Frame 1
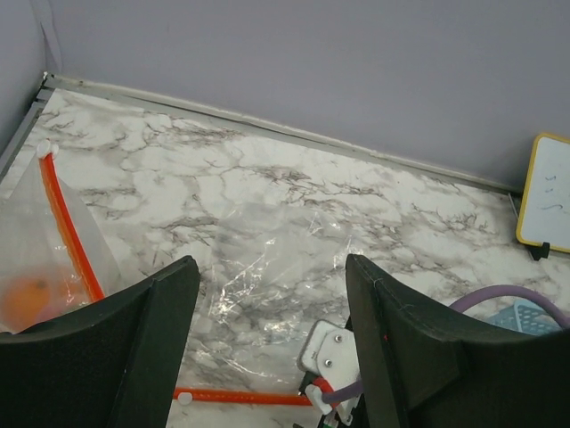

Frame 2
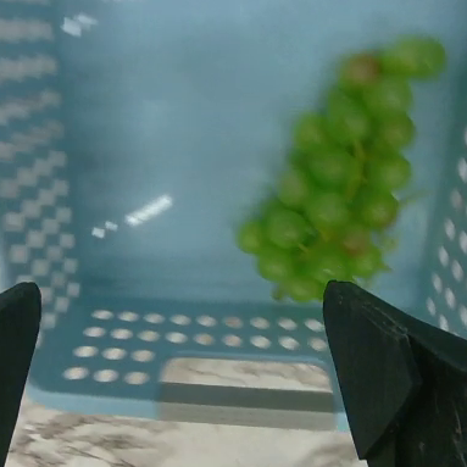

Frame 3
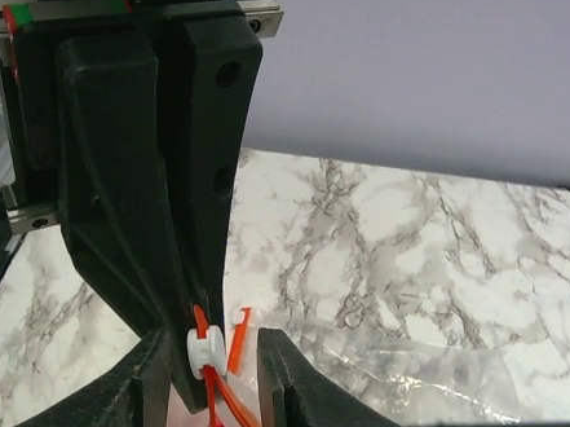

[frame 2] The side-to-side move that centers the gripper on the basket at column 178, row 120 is 4 mm left.
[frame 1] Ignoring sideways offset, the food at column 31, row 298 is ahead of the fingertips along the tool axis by 106 mm.
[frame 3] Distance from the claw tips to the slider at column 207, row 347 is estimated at 9 mm.
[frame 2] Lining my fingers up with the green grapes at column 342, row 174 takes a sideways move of 69 mm right.
